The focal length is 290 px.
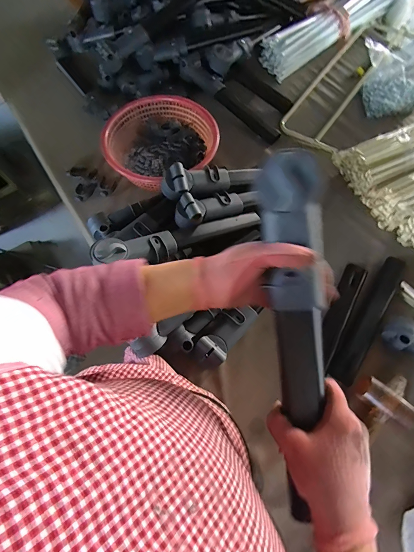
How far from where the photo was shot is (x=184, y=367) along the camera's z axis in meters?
0.603

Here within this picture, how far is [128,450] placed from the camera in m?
0.182

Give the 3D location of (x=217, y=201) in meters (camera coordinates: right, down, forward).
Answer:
(0.026, -0.175, 0.684)

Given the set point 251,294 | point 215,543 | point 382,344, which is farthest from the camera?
point 382,344

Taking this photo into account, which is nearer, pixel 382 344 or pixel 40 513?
pixel 40 513

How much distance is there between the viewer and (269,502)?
0.523m

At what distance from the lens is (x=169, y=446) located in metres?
0.204

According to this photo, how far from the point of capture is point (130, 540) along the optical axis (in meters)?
0.160

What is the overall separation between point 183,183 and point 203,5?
692mm

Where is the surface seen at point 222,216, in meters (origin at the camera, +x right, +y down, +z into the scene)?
(0.037, -0.140, 0.681)

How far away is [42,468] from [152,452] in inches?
2.62

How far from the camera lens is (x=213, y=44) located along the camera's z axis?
882 millimetres

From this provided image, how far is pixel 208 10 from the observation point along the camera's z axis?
919mm

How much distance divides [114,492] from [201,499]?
0.220 feet

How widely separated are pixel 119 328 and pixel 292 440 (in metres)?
0.215

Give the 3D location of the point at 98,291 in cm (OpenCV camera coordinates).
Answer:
(-11.8, 1.7, 31.4)

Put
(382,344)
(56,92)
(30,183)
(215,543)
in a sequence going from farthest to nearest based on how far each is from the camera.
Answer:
(30,183) > (56,92) > (382,344) > (215,543)

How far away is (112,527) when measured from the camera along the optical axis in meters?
0.157

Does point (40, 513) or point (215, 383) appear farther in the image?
point (215, 383)

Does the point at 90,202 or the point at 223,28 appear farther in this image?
the point at 223,28

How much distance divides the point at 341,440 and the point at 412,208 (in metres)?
0.626

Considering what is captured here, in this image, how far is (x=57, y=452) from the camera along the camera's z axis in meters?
0.161

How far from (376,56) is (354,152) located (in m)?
0.476
